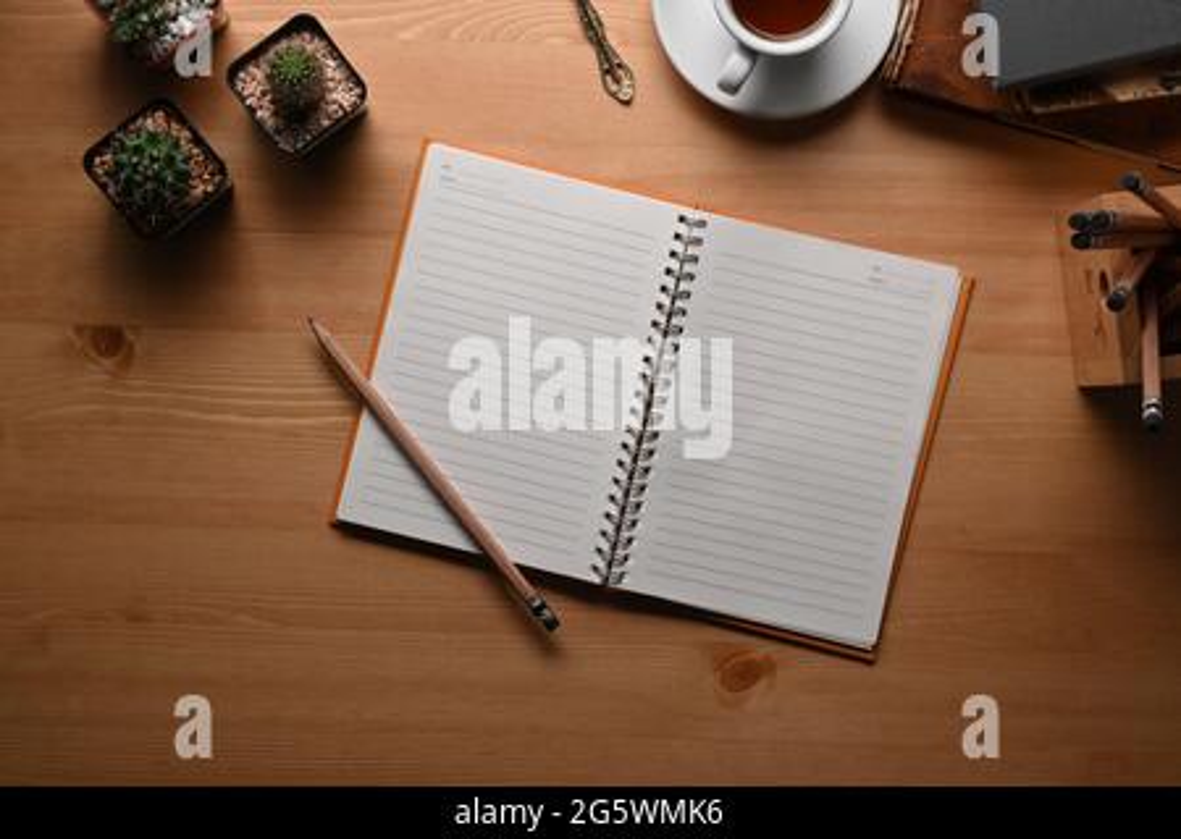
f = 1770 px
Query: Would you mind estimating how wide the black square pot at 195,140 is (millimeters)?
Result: About 59 millimeters across.
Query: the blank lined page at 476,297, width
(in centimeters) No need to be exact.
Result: Around 12 centimeters across.
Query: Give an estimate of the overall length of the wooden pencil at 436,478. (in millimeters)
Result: It measures roughly 194 millimeters.
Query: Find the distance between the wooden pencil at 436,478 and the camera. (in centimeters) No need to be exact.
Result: Close to 86 centimeters.
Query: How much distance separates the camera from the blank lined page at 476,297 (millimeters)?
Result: Around 872 millimeters.
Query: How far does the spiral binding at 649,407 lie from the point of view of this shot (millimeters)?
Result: Maybe 871 millimeters.
